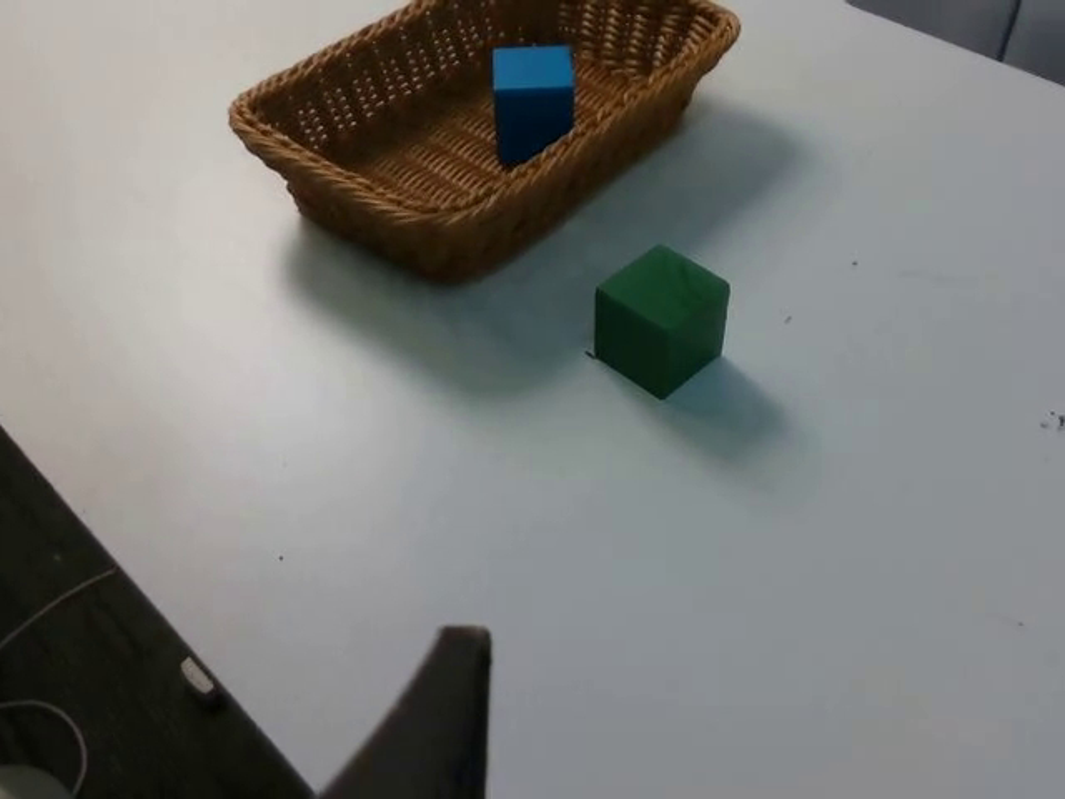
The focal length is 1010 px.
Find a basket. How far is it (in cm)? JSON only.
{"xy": [358, 200], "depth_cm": 54.8}
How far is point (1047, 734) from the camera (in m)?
0.405
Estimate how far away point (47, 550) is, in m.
1.456
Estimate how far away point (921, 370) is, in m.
0.540
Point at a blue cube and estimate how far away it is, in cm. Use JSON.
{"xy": [533, 99], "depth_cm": 61.9}
